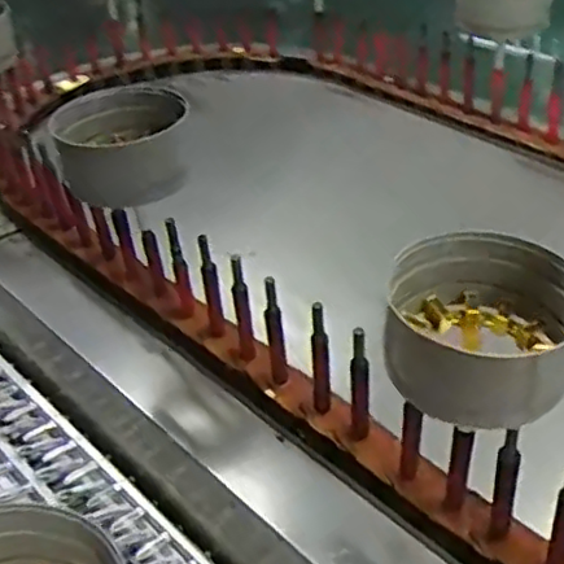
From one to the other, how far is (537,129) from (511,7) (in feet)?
0.61

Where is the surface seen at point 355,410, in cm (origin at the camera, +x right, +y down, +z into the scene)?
(6.9, 11.9, 73.2)

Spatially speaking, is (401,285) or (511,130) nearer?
(401,285)

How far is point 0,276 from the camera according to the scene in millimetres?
1110

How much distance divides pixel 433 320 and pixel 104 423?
19.63 inches

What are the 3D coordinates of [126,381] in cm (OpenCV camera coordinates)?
(-19.1, 12.3, 98.2)

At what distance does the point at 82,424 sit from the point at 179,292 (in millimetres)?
218

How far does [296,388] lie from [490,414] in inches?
11.48

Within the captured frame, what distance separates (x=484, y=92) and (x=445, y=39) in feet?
0.36

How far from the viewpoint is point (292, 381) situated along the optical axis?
31.60 inches

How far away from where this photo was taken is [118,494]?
88.1 cm

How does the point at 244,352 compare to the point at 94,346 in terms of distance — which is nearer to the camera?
the point at 244,352

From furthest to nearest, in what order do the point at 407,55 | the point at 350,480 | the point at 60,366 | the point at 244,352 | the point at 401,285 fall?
1. the point at 407,55
2. the point at 60,366
3. the point at 244,352
4. the point at 350,480
5. the point at 401,285

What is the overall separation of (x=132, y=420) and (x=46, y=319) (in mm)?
216

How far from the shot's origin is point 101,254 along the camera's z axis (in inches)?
40.29

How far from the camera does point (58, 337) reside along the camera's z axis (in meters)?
1.07

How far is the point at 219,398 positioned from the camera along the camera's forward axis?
881 millimetres

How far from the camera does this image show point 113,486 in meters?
0.89

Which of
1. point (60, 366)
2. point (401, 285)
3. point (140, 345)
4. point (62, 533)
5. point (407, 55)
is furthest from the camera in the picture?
point (407, 55)

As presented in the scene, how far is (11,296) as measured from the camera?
3.629 feet

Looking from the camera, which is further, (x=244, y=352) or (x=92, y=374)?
(x=92, y=374)

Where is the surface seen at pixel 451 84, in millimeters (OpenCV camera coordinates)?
(289, -335, 1340)

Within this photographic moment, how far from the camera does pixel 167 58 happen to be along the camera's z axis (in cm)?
157.9
